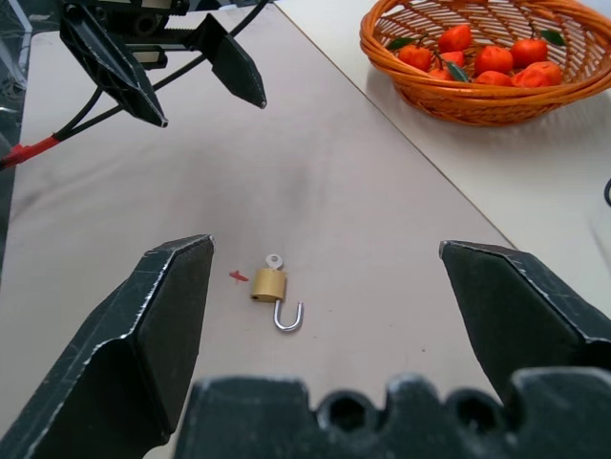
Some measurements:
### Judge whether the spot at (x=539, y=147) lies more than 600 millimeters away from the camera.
no

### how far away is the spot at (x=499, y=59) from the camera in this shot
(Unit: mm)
approx. 434 millimeters

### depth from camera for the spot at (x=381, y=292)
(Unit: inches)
approx. 11.1 inches

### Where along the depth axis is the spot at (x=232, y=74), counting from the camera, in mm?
approx. 261 millimeters

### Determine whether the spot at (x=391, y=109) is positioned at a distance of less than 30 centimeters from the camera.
no

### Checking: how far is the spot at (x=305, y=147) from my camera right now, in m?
approx. 0.394 meters

